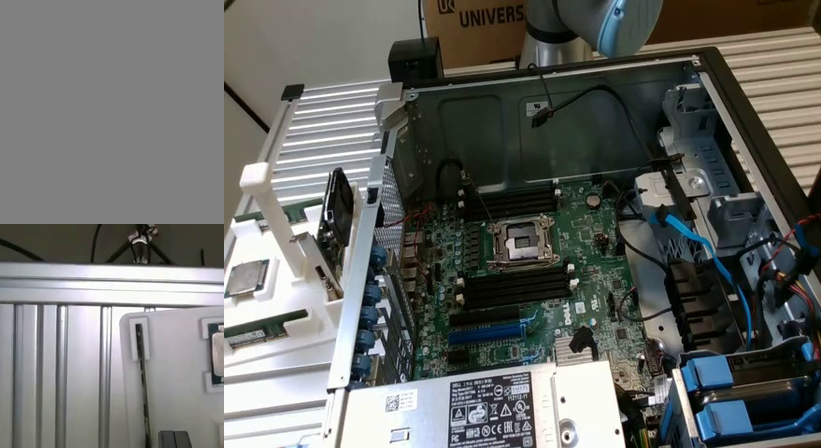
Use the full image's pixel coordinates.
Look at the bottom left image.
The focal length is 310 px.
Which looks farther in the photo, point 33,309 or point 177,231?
point 177,231

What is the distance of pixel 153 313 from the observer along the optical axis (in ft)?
0.91

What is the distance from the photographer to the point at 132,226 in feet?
3.70

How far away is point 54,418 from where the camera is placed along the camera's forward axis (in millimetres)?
297

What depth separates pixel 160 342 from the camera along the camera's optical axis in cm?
27.5

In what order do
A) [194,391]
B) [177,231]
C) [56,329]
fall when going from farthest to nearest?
[177,231] → [56,329] → [194,391]

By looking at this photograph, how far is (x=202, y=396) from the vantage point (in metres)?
0.27

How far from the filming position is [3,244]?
0.44 meters

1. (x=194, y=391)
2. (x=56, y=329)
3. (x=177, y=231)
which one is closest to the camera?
(x=194, y=391)

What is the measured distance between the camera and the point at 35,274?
0.957ft

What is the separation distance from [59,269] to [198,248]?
935mm

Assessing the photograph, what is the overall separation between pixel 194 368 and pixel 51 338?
0.435 feet

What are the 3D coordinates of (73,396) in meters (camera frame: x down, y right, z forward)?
(0.055, -0.034, 0.294)

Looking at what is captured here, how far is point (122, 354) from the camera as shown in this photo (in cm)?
28.2

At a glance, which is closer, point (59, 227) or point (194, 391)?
point (194, 391)

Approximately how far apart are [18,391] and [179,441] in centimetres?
19.8

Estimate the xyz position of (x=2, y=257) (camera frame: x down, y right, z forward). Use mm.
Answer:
(-288, -393, 1177)

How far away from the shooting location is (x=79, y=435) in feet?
0.97

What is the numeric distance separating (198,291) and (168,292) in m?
0.03

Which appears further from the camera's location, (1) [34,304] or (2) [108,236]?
(2) [108,236]

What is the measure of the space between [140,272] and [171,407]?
0.12 m

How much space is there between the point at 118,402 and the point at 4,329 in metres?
0.12

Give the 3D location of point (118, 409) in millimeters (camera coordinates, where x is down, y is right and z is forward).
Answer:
(67, 6, 290)
